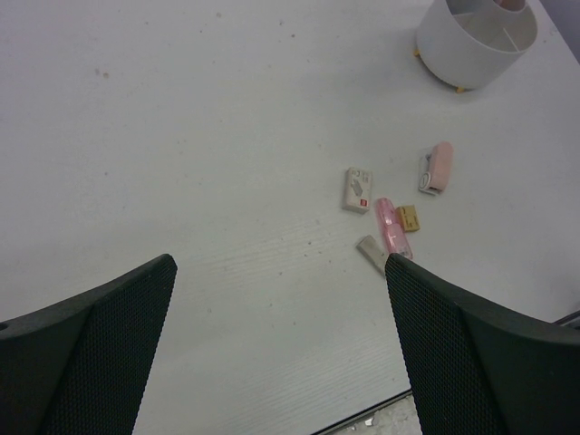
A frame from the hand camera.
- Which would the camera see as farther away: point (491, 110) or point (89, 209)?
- For point (491, 110) versus point (89, 209), the deeper object is point (491, 110).
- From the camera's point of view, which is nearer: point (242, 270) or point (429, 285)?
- Of point (429, 285) and point (242, 270), the one nearer the lens is point (429, 285).
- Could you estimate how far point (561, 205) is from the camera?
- The camera sees point (561, 205) at a depth of 52.3 cm.
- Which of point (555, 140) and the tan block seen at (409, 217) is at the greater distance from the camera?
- Seen from the camera, of point (555, 140) and the tan block seen at (409, 217) the further one is point (555, 140).
